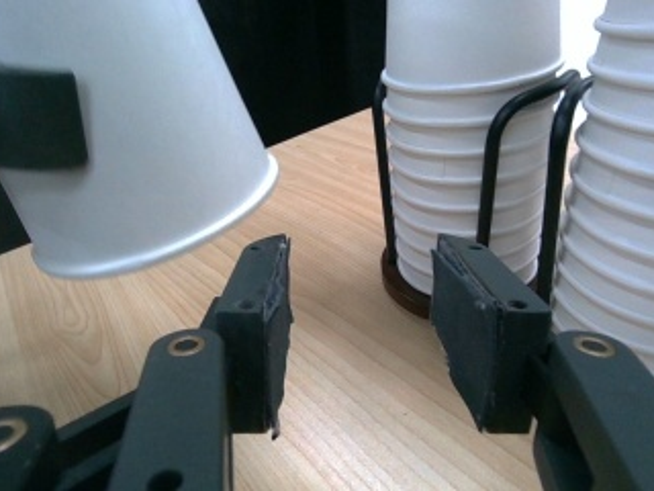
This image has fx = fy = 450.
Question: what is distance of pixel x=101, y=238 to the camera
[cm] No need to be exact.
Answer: 12 cm

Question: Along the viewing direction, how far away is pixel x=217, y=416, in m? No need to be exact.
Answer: 0.05 m

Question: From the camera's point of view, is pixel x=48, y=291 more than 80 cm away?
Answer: No

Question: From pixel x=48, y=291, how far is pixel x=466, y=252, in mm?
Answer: 356 mm

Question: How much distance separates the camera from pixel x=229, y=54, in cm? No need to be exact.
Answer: 122 cm

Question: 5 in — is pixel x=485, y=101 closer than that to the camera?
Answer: No

